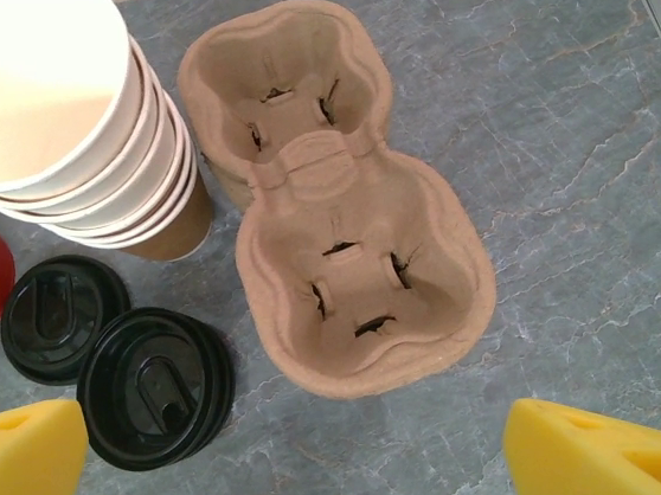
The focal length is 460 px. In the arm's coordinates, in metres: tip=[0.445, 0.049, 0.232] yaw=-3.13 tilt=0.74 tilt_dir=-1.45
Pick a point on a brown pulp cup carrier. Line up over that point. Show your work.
Brown pulp cup carrier: at (365, 268)
Going straight down, the gripper lands at: (317, 399)
Gap right in the picture ≈ 0.024 m
Gap up in the picture ≈ 0.066 m
Picture right, in the arm's axes = (cos(yaw), sin(yaw)) = (cos(-3.13), sin(-3.13)) = (-1.000, -0.012)
Picture up, in the arm's axes = (-sin(yaw), cos(yaw)) = (0.012, -1.000)
Move = gap right * picture right + gap up * picture up = 0.024 * (-1.000, -0.012) + 0.066 * (0.012, -1.000) = (-0.023, -0.066) m
Target = tip + move = (0.445, 0.049) + (-0.023, -0.066) = (0.422, -0.017) m
Length of the move = sqrt((-0.023)^2 + (-0.066)^2) = 0.070 m
Lined up to begin with (within 0.02 m)? 0.070 >= 0.02, so no
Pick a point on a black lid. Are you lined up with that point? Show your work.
Black lid: at (65, 297)
Going straight down, the gripper lands at: (317, 399)
Gap right in the picture ≈ -0.171 m
Gap up in the picture ≈ 0.060 m
Picture right, in the arm's axes = (cos(yaw), sin(yaw)) = (cos(-3.13), sin(-3.13)) = (-1.000, -0.012)
Picture up, in the arm's axes = (-sin(yaw), cos(yaw)) = (0.012, -1.000)
Move = gap right * picture right + gap up * picture up = -0.171 * (-1.000, -0.012) + 0.060 * (0.012, -1.000) = (0.172, -0.058) m
Target = tip + move = (0.445, 0.049) + (0.172, -0.058) = (0.617, -0.009) m
Length of the move = sqrt(0.172^2 + (-0.058)^2) = 0.182 m
Lined up (within 0.02 m)? 0.182 >= 0.02, so no
